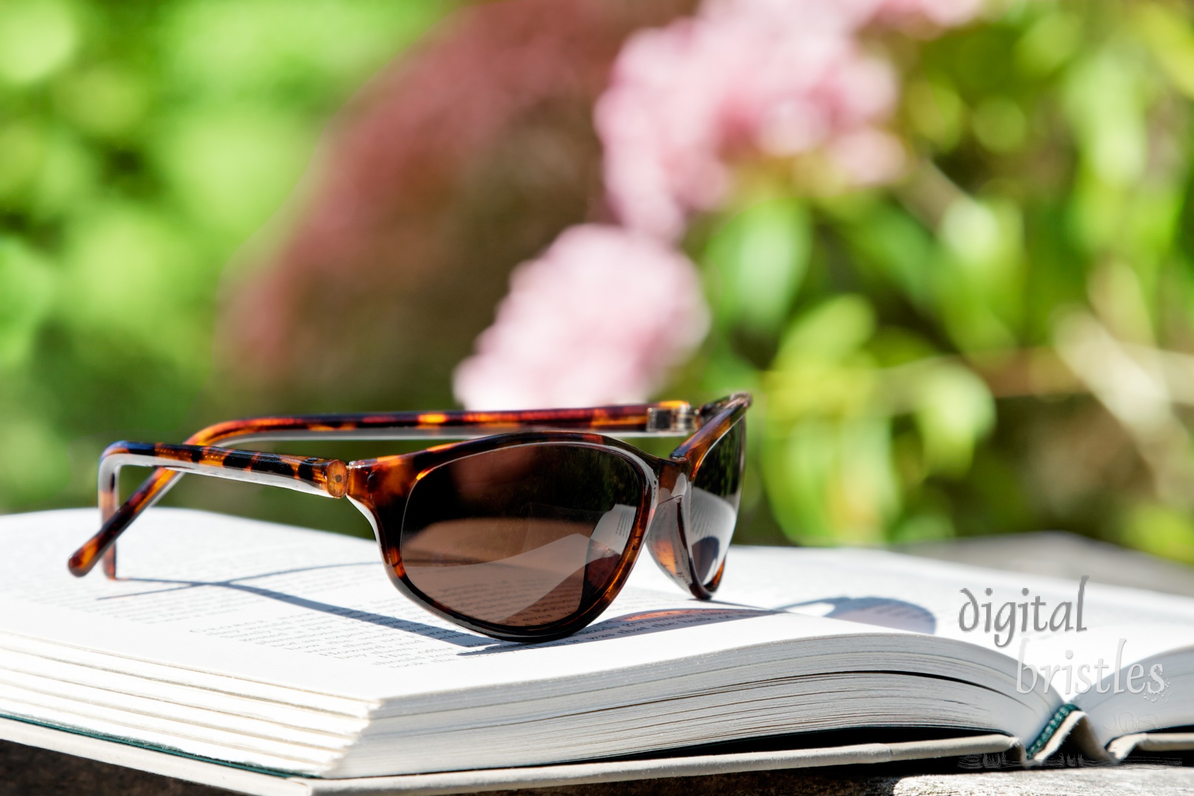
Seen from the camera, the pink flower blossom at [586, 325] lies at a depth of 65.4 cm.
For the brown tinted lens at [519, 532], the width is 5.3 cm.
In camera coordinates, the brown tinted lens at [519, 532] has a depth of 36.2 cm.
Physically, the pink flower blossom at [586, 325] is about 10.8 cm in length.
